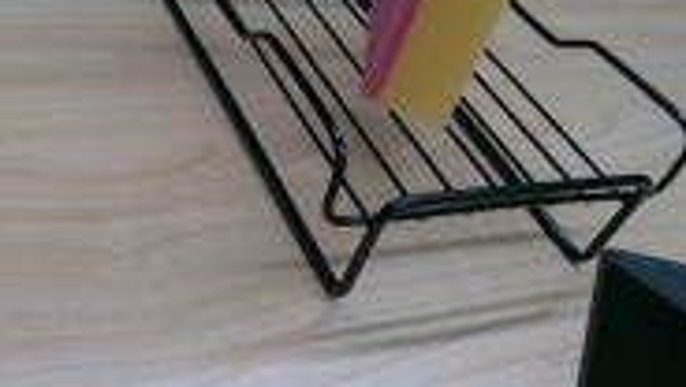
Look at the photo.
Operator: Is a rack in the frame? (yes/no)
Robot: yes
